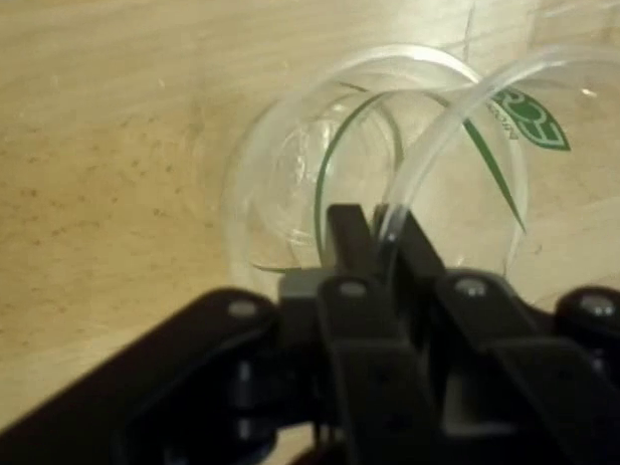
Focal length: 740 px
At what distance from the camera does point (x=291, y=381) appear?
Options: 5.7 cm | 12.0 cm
12.0 cm
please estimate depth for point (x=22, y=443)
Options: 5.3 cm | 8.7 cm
8.7 cm
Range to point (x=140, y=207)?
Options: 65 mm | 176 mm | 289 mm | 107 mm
289 mm
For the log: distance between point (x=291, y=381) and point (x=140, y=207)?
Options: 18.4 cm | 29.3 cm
18.4 cm
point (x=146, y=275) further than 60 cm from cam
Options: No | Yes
No
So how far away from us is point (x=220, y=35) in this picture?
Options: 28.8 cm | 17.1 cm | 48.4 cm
28.8 cm
